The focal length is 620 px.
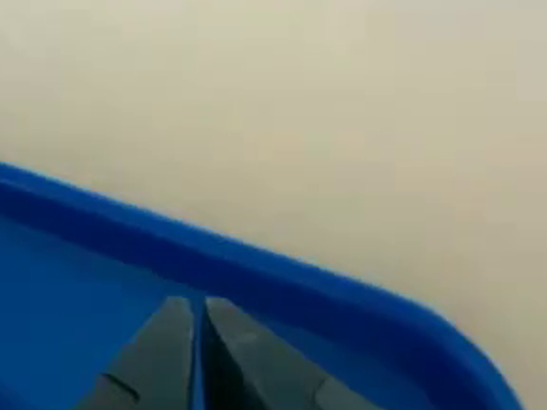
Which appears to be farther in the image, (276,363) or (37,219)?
(37,219)

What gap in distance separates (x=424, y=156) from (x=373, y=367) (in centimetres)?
9.0

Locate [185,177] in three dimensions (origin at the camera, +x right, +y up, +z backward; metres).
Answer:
(-0.041, 0.013, -0.283)

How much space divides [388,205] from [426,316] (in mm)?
54

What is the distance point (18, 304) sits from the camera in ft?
0.898

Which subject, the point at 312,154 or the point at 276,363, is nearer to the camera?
the point at 276,363

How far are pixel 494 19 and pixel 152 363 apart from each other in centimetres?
25.5

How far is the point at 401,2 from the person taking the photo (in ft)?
0.963

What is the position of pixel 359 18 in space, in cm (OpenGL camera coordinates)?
(3.7, 8.4, -29.4)

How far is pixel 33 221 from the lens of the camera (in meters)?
0.281

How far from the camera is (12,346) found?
0.880 feet

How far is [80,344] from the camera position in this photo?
26.6cm

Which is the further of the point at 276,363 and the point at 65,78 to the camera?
the point at 65,78

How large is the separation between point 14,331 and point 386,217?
17.4cm

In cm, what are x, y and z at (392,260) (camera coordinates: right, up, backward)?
(4.6, -2.3, -26.3)

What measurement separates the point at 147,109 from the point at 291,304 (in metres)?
0.118

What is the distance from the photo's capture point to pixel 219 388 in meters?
0.088

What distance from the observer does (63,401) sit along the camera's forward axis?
0.850ft

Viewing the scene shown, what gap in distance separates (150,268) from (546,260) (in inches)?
6.14

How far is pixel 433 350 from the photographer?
0.757ft

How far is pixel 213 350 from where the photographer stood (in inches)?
3.48
